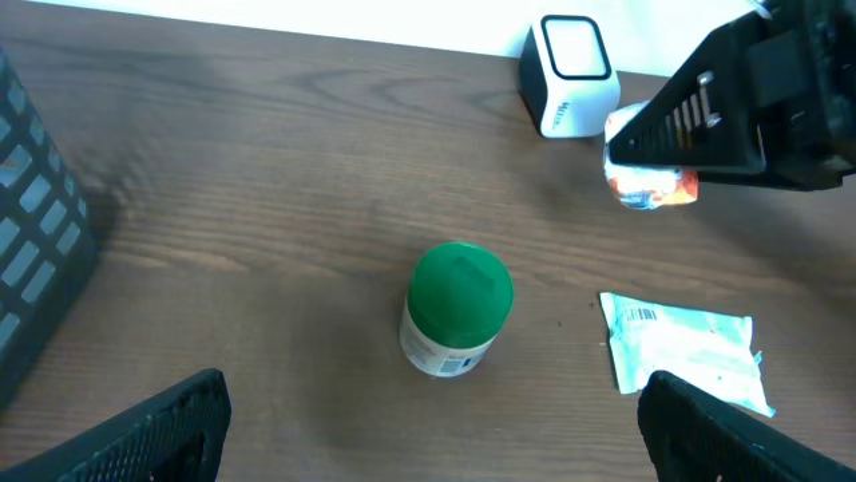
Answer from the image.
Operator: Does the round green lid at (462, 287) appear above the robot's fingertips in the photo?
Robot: Yes.
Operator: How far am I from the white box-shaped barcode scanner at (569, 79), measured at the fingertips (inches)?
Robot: 17.3 in.
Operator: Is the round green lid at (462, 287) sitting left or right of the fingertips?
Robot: Right.
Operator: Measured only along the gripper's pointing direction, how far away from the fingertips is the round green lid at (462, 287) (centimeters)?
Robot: 16.0 cm.
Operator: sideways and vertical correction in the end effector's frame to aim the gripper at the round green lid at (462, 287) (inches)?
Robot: 0.8 in to the right, 2.8 in down.
